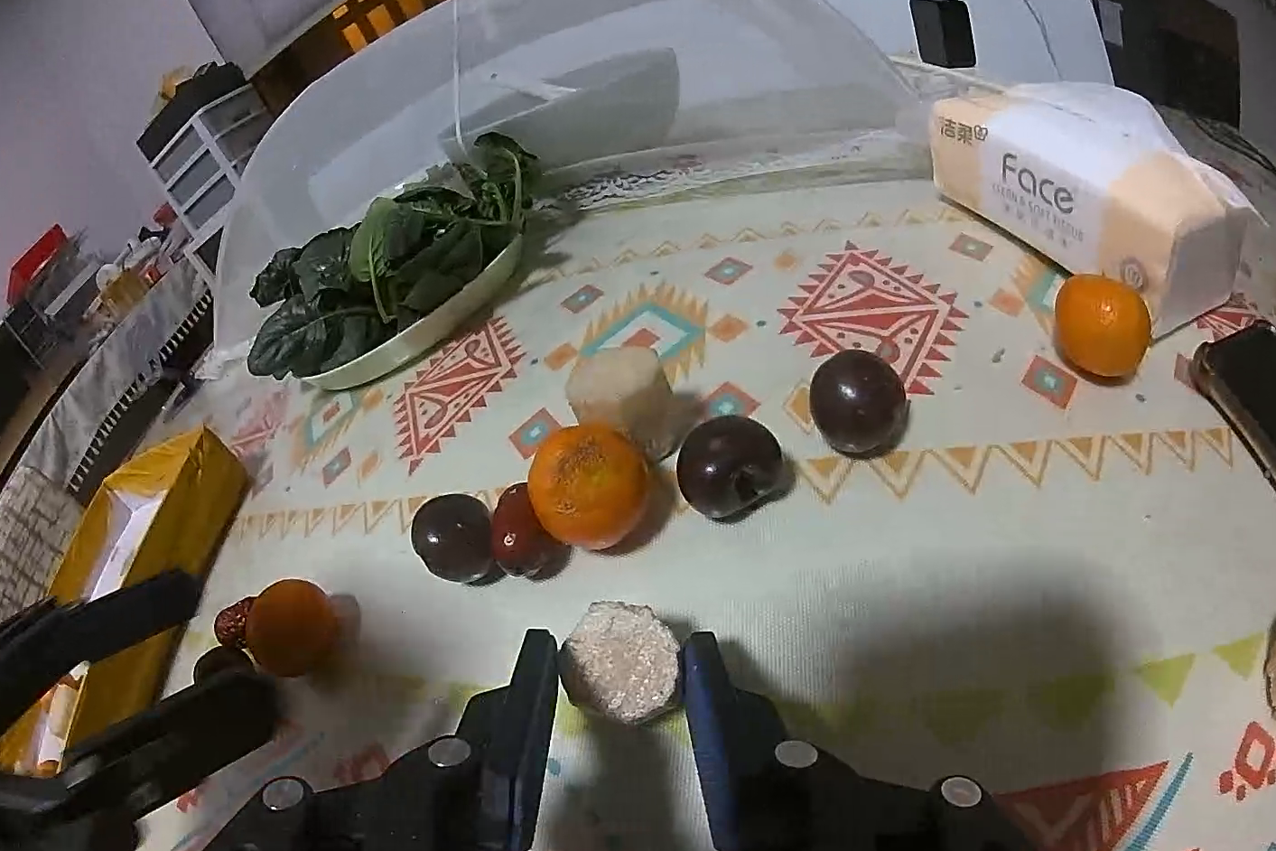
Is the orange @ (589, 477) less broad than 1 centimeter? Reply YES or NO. NO
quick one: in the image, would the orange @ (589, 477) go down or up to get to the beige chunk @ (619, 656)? down
